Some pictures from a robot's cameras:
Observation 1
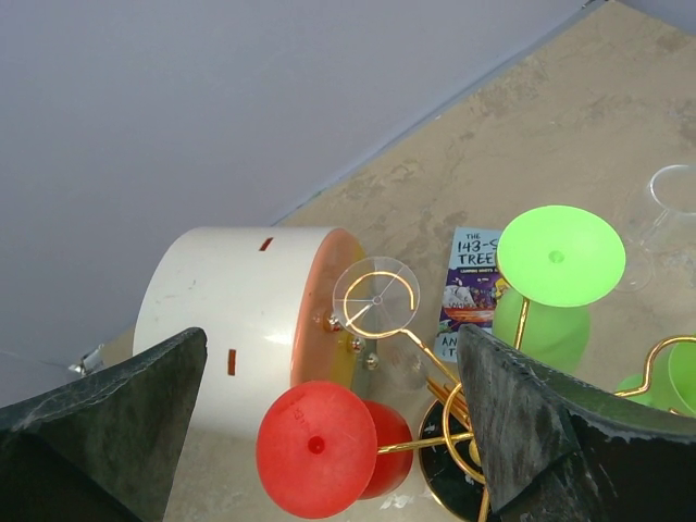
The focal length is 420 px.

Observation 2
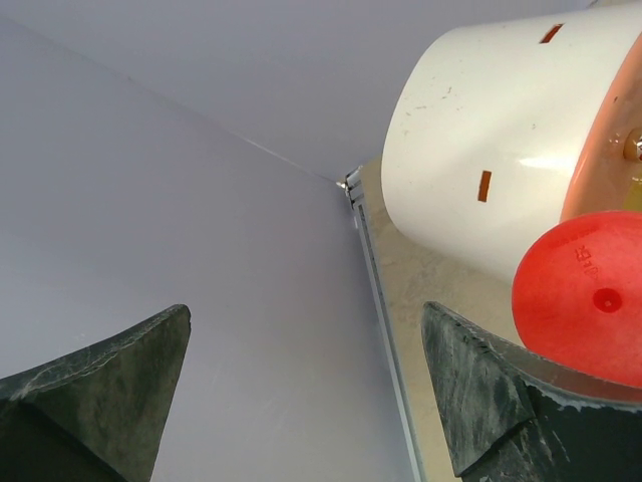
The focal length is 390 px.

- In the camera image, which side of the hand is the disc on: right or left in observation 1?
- right
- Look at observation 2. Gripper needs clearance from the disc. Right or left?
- left
